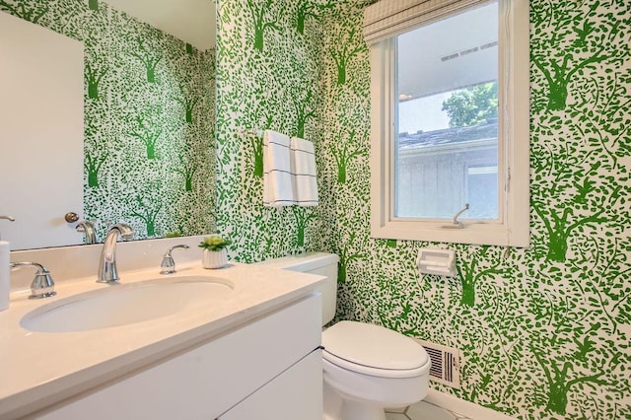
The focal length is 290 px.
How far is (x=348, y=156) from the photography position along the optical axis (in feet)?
5.84

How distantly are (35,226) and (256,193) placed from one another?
818 mm

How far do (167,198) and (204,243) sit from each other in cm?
23

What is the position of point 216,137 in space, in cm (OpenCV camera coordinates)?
(-44, -32, 126)

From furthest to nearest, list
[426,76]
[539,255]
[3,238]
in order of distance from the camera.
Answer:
[426,76]
[539,255]
[3,238]

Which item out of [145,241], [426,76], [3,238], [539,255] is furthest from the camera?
[426,76]

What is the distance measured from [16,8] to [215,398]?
111cm

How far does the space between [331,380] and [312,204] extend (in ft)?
2.78

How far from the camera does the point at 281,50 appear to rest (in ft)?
5.24

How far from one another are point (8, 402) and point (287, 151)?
1.31 metres

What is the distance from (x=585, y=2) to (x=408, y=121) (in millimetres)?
797

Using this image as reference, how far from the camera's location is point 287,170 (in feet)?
4.91

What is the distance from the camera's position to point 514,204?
1265 mm

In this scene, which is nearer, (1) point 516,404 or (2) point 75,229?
(2) point 75,229

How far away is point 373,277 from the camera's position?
1675mm

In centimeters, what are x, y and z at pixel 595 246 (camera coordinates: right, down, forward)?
(109, 14, 112)

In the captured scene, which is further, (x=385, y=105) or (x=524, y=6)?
(x=385, y=105)

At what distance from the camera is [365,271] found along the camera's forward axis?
171 centimetres

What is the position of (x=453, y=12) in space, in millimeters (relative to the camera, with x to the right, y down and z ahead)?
(654, -941, 1370)

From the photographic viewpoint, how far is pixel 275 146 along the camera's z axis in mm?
1442

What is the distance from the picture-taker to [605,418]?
3.62 feet

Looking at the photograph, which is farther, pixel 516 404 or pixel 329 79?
pixel 329 79

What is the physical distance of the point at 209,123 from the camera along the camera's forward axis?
1248mm
